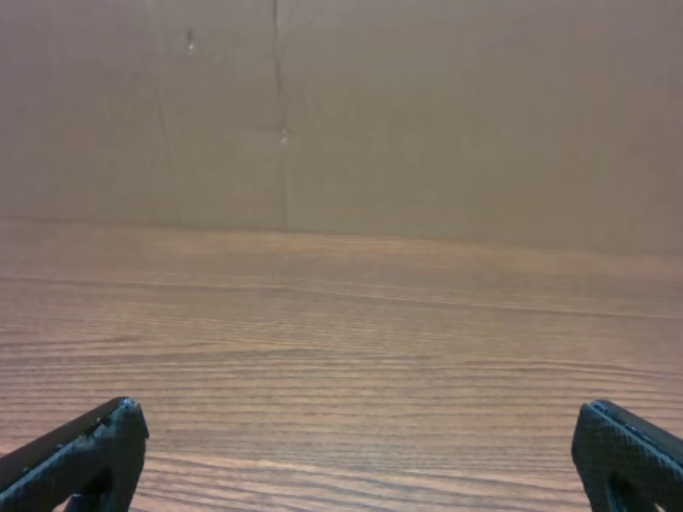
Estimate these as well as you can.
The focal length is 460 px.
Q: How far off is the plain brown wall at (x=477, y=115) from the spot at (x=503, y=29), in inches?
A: 3.8 inches.
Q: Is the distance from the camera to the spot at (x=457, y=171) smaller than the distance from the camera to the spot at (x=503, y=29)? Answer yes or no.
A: No.
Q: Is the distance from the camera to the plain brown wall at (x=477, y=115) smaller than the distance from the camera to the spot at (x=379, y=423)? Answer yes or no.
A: No.
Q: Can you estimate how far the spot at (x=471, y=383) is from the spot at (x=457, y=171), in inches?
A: 11.9 inches.
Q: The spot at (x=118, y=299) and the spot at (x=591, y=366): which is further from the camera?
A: The spot at (x=118, y=299).
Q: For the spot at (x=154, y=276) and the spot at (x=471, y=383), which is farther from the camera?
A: The spot at (x=154, y=276).
